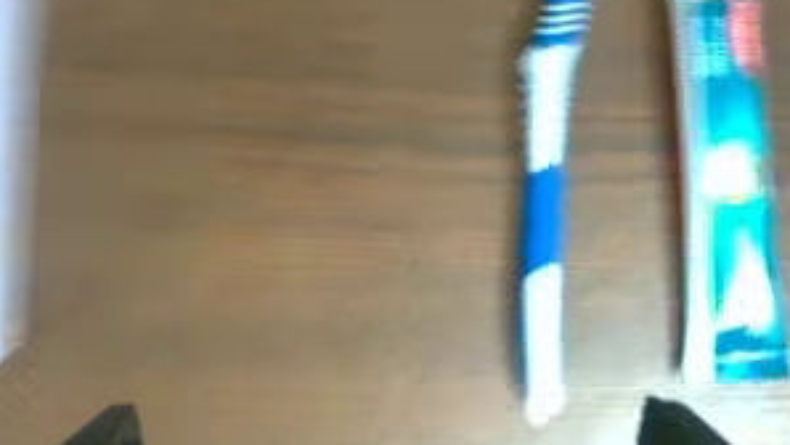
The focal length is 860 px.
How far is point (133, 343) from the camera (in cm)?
26.9
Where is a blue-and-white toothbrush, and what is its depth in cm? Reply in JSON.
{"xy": [544, 115], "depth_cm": 26.2}
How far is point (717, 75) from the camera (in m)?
0.255
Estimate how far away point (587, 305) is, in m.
0.277
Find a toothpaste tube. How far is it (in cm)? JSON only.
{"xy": [730, 154], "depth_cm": 25.8}
